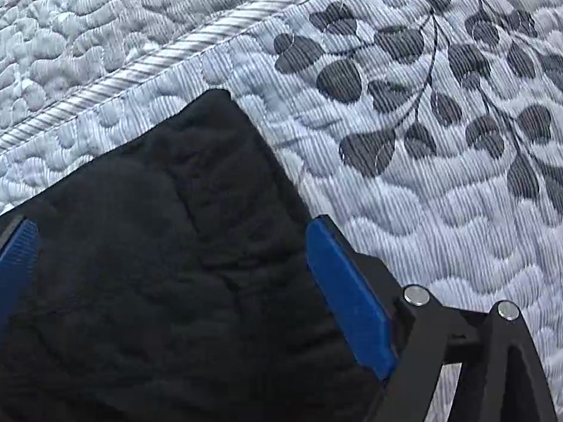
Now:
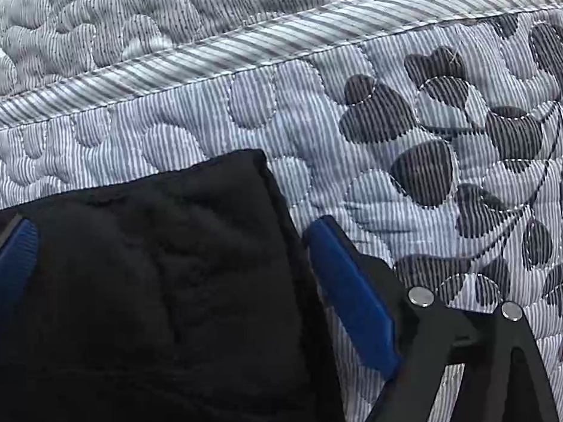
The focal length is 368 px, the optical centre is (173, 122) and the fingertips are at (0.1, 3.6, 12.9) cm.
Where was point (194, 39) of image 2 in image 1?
[172, 39]
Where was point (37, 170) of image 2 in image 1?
[72, 155]
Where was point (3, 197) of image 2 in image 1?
[45, 184]
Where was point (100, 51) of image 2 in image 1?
[109, 61]
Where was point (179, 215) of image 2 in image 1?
[180, 135]
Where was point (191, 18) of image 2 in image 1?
[168, 27]
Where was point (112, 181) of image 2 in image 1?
[130, 139]
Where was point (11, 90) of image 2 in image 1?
[42, 105]
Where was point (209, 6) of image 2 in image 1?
[179, 16]
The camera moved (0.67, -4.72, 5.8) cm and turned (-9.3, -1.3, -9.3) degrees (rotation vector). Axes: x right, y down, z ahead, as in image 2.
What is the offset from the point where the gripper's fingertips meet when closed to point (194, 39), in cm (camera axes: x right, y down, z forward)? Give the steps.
Same point in image 1: (172, 39)
Lens distortion: small
With the camera's turn undone = (172, 39) rotated by (9.3, 1.3, 9.3) degrees = (200, -25)
Parallax in y = -25 − 39 = -64 px
Pixels from centre = -25 − 122 = -147 px
Depth = (focal length × move down − pixels from centre × move ahead) / parallax = (368 × (-4.72) − (-147) × 5.8) / (-64) = (-1736.96 − (-852.6)) / (-64) = -884.36 / (-64) = 13.8 cm
Right of the camera = (x − centre x) × depth / focal length = (194 − 173) × 13.8 / 368 = 0.8 cm
Down from the camera = (y − centre y) × depth / focal length = (39 − 122) × 13.8 / 368 = -3.1 cm
From the fingertips = (right, down, depth) − fingertips = (0.8, -3.1, 13.8) − (0.1, 3.6, 12.9) = (0.7, -6.7, 0.9) cm
Between the fingers? no
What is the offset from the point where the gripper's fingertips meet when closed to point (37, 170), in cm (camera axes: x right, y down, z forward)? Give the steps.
Same point in image 1: (72, 155)
Lens distortion: small
With the camera's turn undone = (72, 155) rotated by (9.3, 1.3, 9.3) degrees = (82, 79)
Parallax in y = 79 − 170 = -91 px
Pixels from centre = 79 − 122 = -43 px
Depth = (focal length × move down − pixels from centre × move ahead) / parallax = (368 × (-4.72) − (-43) × 5.8) / (-91) = (-1736.96 − (-249.4)) / (-91) = -1487.56 / (-91) = 16.3 cm
Right of the camera ≈ -6.4 cm
Down from the camera ≈ 2.3 cm
From the fingertips = (right, down, depth) − fingertips = (-6.4, 2.3, 16.3) − (0.1, 3.6, 12.9) = (-6.5, -1.3, 3.4) cm
Between the fingers? no
